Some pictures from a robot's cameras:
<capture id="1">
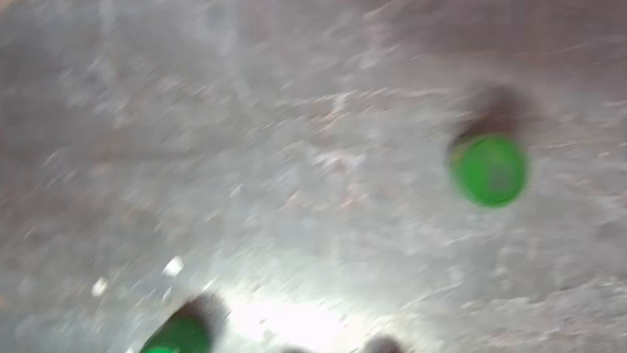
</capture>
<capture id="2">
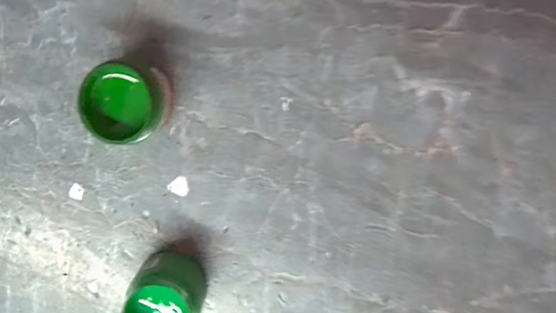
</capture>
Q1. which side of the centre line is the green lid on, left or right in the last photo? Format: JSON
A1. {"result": "left"}

